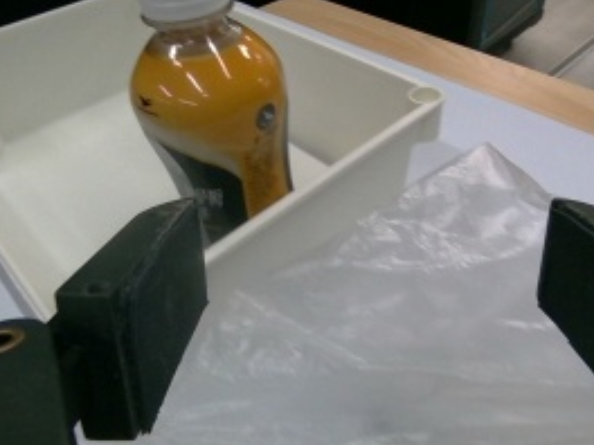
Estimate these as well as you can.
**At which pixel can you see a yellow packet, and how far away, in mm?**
No yellow packet in view, so I can't say.

**At which pixel can you see the bottle, and how far away, in mm?**
x=205, y=97, 176 millimetres

**How far away does the plastic bag located at x=433, y=324 sit from the point where this was shot? Reply in plain English.**
The distance between the lens and the plastic bag located at x=433, y=324 is 239 millimetres.

